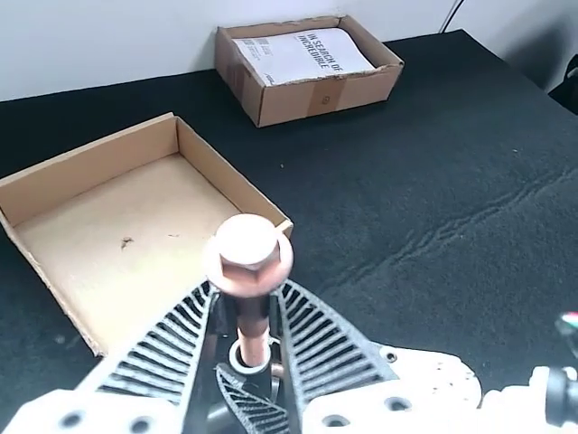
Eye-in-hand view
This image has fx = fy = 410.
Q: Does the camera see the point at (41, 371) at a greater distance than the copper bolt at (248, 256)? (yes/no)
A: yes
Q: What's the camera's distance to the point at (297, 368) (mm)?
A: 87 mm
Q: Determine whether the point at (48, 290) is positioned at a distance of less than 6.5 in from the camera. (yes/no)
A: no
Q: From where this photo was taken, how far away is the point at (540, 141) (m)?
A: 0.545 m
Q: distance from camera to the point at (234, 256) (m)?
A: 0.093 m
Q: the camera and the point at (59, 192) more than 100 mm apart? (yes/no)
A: yes
